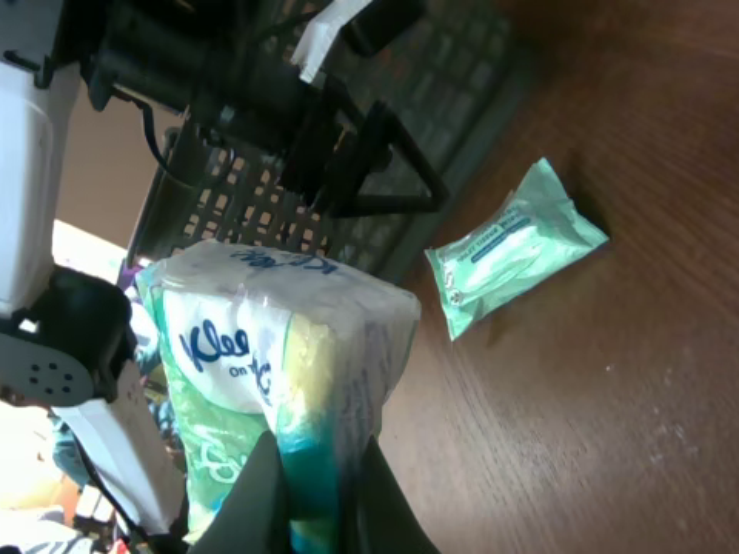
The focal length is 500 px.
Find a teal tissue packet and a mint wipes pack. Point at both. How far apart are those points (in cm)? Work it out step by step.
Teal tissue packet: at (538, 237), depth ≈ 31.8 cm
Mint wipes pack: at (287, 330), depth ≈ 8.0 cm
Offset in the image plane ≈ 15.0 cm
Depth offset = 31.8 - 8.0 = 23.8 cm
Straight-line distance = sqrt(offset in the image plane^2 + depth offset^2) = sqrt(15.0^2 + 23.8^2) = 28.1 cm
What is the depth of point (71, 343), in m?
0.362
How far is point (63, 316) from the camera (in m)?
0.373
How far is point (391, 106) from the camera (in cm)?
46.0
